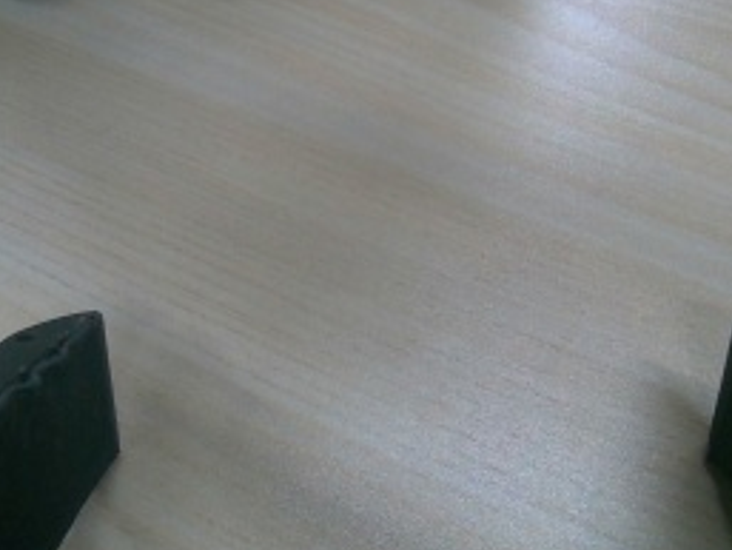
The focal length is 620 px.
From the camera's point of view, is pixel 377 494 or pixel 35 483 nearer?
pixel 35 483

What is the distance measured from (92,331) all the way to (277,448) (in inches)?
1.43

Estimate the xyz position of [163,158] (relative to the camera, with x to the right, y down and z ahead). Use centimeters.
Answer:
(-4.1, -2.4, 12.5)

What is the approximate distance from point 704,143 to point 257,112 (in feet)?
0.303

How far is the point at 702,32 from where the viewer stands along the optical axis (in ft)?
0.470

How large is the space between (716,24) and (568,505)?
0.117m

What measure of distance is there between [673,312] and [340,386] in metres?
0.060

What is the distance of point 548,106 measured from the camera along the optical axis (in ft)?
0.434

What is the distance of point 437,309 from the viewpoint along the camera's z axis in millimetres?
110

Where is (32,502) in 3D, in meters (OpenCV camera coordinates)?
(-0.035, 0.024, 0.063)

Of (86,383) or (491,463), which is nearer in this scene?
(86,383)

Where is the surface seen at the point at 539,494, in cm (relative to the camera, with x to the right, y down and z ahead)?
(2.7, 3.4, 9.5)

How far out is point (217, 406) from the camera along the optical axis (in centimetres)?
10.1

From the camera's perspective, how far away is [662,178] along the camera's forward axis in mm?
124

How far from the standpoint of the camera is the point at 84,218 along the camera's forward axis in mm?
118

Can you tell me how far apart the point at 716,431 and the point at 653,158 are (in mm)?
61

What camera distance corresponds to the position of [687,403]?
0.103 meters

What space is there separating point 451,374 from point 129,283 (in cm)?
6.0

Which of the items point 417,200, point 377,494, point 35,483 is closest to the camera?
point 35,483

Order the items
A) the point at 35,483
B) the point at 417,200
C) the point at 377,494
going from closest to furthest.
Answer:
the point at 35,483
the point at 377,494
the point at 417,200

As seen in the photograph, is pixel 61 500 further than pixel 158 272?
No

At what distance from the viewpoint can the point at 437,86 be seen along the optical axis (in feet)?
0.441

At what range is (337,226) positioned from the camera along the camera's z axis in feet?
0.386
